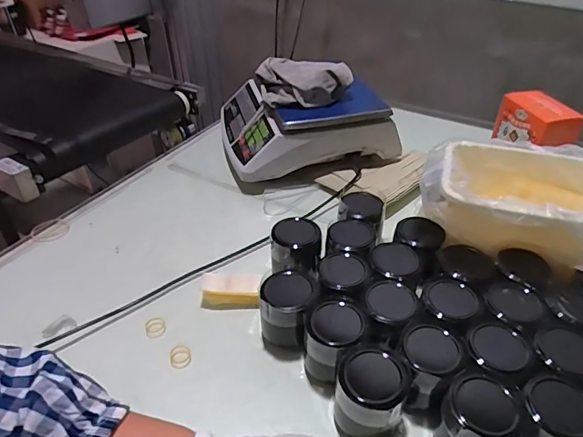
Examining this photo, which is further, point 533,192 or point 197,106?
point 197,106

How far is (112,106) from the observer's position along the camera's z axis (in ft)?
3.575

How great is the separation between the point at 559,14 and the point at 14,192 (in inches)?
55.92

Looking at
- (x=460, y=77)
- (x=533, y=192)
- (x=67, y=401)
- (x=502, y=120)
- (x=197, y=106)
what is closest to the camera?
(x=67, y=401)

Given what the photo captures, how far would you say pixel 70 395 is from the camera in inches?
11.34

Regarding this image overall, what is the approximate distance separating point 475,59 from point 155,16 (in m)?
0.995

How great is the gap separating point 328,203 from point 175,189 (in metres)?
0.274

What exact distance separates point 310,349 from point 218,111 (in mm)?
679

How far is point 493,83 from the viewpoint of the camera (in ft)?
4.697

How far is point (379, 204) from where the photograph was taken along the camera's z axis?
0.615 meters

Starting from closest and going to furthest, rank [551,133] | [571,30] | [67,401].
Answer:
[67,401] < [551,133] < [571,30]

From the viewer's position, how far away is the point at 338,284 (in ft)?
1.646

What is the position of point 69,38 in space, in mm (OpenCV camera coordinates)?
(-1123, -913, 2291)

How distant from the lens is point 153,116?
0.853 m

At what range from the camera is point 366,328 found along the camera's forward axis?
444 mm

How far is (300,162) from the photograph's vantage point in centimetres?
76.0

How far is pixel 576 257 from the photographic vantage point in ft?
1.672

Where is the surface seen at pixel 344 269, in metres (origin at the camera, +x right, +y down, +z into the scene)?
(0.064, 0.060, 0.515)

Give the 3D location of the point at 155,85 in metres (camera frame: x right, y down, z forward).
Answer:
(-0.300, -0.296, 0.992)

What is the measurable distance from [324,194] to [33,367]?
0.517 meters

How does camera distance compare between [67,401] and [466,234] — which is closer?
[67,401]

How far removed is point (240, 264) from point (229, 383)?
172 millimetres

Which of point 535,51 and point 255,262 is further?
point 535,51
